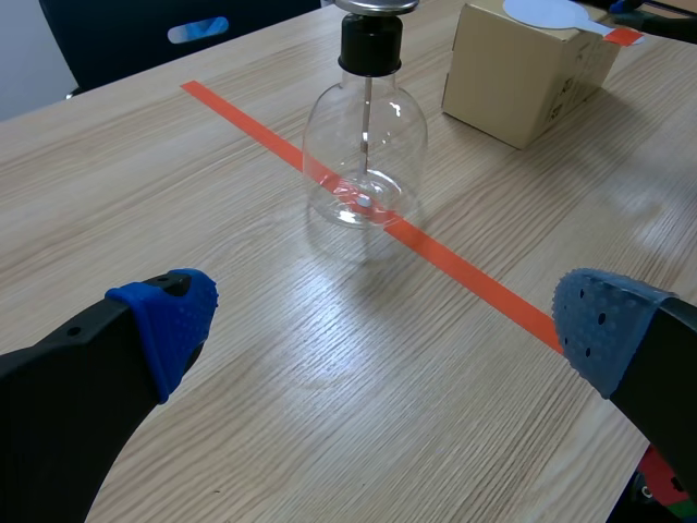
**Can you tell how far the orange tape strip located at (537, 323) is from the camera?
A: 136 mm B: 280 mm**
B

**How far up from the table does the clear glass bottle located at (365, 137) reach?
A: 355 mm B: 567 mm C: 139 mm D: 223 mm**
C

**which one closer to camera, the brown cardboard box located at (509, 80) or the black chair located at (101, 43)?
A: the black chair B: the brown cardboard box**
B

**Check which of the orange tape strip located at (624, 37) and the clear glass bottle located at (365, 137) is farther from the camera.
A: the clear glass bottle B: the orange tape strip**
B

